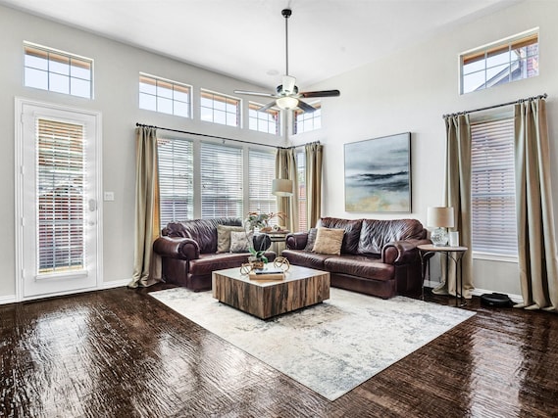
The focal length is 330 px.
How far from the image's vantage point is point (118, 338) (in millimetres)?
2934

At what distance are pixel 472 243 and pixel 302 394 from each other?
3.38m

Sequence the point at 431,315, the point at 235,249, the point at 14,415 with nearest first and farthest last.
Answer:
the point at 14,415, the point at 431,315, the point at 235,249

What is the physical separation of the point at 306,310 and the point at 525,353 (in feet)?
6.26

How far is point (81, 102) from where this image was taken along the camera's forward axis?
4.61 m

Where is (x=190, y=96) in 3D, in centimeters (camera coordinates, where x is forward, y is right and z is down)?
(576, -152, -195)

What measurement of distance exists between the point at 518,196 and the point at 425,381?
2733mm

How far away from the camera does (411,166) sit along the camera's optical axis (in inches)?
197

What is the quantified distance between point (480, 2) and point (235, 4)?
2850 mm

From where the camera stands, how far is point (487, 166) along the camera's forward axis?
167 inches

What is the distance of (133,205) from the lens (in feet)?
16.7

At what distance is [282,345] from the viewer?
2734mm

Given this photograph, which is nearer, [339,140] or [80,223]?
[80,223]

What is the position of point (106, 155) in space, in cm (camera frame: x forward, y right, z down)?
(482, -249, -78)

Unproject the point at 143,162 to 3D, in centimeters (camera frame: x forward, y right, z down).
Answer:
(504, -204, -71)

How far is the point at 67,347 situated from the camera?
108 inches

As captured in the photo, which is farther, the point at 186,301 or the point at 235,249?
the point at 235,249

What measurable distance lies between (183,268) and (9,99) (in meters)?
2.98

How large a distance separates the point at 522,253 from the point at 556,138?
51.5 inches

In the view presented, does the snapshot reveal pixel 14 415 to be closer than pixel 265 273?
Yes

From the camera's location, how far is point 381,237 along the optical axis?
4939 mm

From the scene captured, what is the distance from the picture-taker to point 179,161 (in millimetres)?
5605

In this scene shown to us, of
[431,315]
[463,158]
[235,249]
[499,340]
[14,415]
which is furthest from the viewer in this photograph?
[235,249]
